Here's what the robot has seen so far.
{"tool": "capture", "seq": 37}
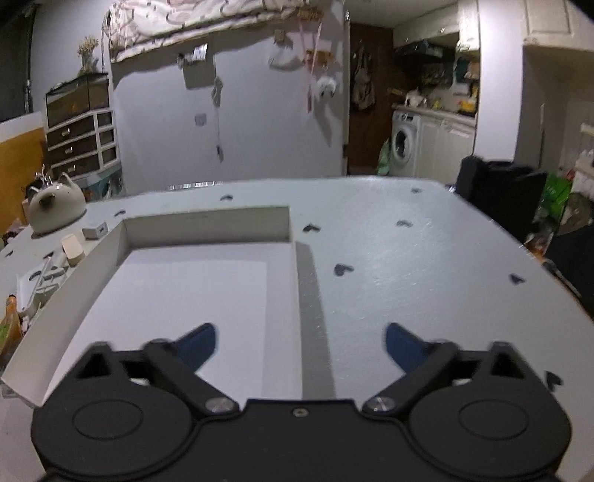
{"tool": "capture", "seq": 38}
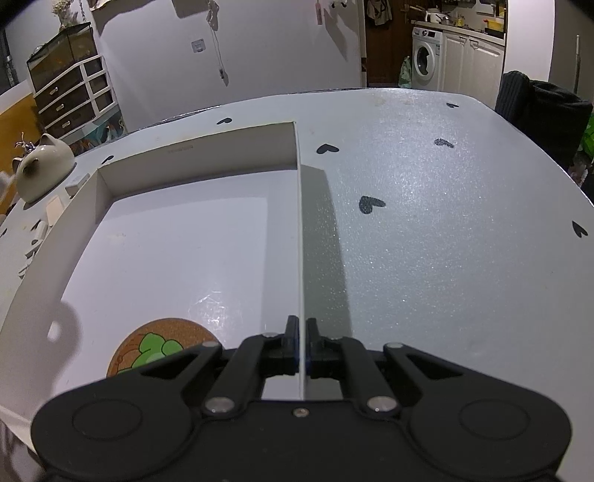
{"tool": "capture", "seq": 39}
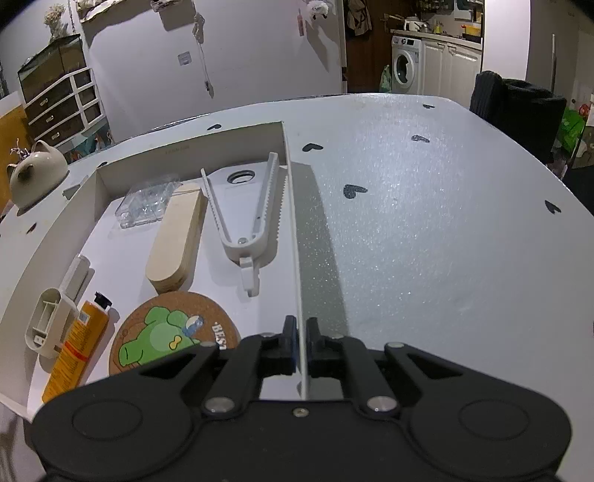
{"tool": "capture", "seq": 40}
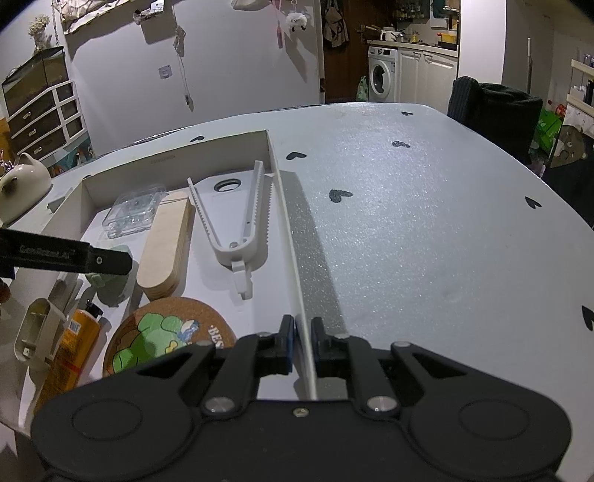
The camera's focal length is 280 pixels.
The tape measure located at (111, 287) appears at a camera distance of 7.8 inches.
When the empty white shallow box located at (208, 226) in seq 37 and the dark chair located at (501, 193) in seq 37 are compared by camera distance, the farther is the dark chair.
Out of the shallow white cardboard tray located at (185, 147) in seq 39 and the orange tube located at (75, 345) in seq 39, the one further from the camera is the shallow white cardboard tray.
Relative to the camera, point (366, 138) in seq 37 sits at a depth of 118.4 inches.
